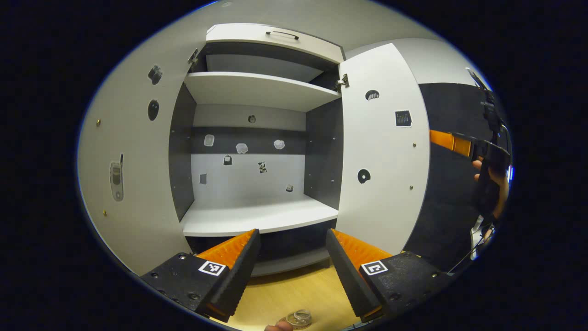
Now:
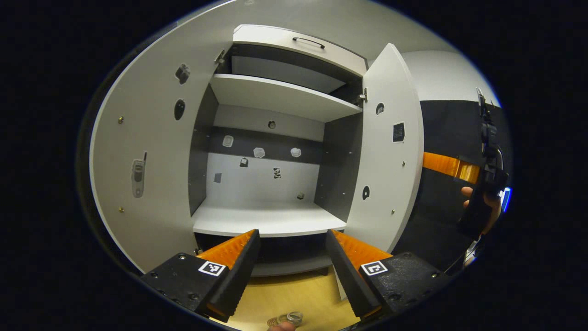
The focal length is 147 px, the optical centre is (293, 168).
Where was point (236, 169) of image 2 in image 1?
[220, 168]
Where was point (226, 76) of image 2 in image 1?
[201, 74]
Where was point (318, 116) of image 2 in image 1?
[298, 106]
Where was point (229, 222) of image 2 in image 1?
[220, 222]
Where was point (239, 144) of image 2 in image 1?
[220, 142]
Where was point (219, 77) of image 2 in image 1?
[194, 76]
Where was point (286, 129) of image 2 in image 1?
[267, 122]
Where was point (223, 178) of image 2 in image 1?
[209, 178]
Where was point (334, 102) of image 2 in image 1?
[314, 90]
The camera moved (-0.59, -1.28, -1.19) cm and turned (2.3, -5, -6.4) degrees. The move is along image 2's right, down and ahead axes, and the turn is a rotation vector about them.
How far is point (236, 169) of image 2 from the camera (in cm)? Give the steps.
Match in image 1: (220, 168)
Lens distortion: too large to triangulate
Depth by eye ~ 55.2 cm
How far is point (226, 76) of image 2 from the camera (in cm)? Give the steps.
Match in image 1: (201, 74)
Lens distortion: too large to triangulate
Depth by eye ~ 27.9 cm
